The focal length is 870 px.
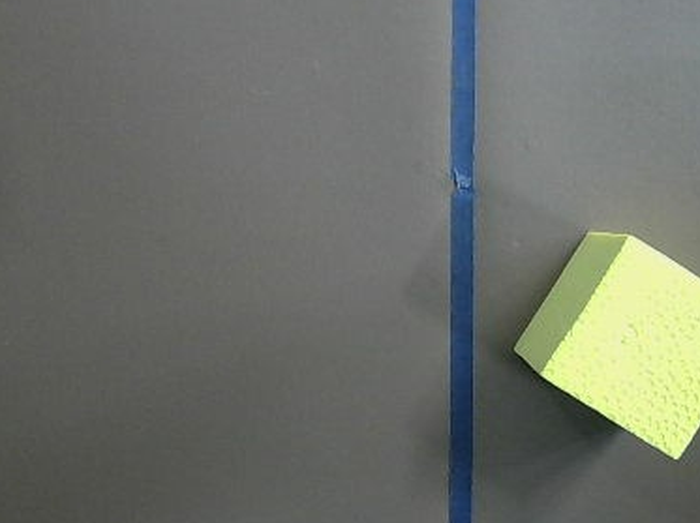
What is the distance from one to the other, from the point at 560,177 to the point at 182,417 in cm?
18.8

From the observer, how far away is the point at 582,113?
0.361 m

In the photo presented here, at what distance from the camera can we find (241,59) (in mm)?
364

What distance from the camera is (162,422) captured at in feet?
1.223

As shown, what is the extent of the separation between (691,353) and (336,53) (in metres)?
0.183

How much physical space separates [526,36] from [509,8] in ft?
0.044

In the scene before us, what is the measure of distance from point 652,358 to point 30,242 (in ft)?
0.828

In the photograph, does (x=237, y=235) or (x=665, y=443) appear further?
(x=237, y=235)

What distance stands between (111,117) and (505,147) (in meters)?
0.164

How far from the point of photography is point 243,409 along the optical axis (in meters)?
0.371

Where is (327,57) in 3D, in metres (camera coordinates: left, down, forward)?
(0.009, -0.085, 0.363)

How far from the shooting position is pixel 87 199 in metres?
0.369

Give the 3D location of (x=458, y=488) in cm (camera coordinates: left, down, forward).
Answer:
(-4.7, 9.7, 37.0)

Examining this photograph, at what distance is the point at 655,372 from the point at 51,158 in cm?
25.4

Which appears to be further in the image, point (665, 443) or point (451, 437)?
point (451, 437)

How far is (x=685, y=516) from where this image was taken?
0.368 metres

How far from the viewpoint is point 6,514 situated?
377 mm

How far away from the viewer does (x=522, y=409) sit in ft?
1.206

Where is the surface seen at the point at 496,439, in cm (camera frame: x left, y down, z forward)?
(-6.2, 7.6, 36.9)

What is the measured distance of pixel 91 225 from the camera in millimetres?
369

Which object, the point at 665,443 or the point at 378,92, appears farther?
the point at 378,92
